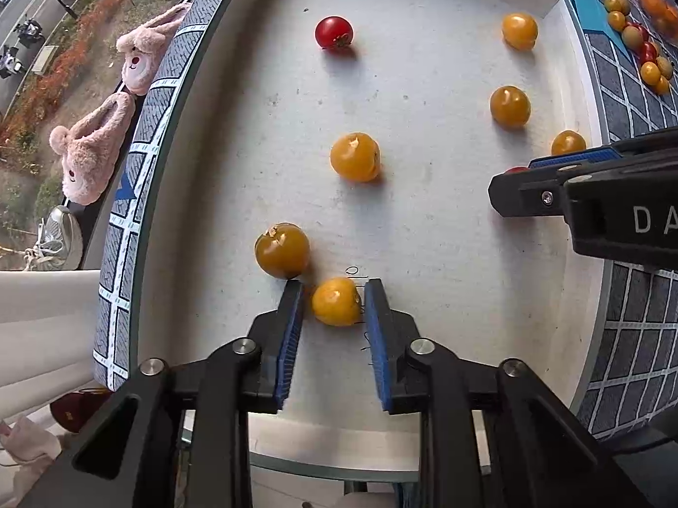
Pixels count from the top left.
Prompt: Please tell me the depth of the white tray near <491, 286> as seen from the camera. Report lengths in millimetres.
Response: About 132 millimetres

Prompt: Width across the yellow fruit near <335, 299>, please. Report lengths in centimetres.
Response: About 1.9 centimetres

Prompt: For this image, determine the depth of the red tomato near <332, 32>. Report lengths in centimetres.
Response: About 13.5 centimetres

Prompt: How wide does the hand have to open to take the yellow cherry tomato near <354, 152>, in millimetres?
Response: About 21 millimetres

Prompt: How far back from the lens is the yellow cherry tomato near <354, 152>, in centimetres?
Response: About 12.2 centimetres

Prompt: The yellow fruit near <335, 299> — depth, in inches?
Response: About 4.5 inches

